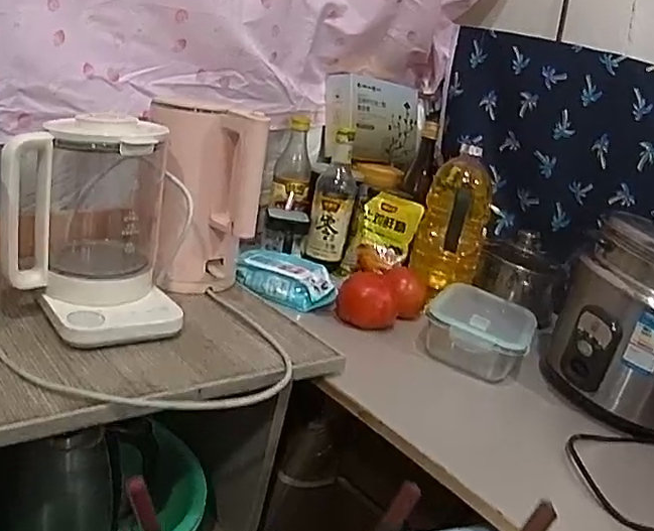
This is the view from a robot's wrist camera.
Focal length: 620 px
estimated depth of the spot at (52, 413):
18.8 inches
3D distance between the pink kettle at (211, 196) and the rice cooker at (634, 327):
21.8 inches
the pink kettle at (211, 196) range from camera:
29.4 inches
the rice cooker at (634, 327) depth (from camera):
28.7 inches
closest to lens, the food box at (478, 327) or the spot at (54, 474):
The spot at (54, 474)
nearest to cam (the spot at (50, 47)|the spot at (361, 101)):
The spot at (50, 47)
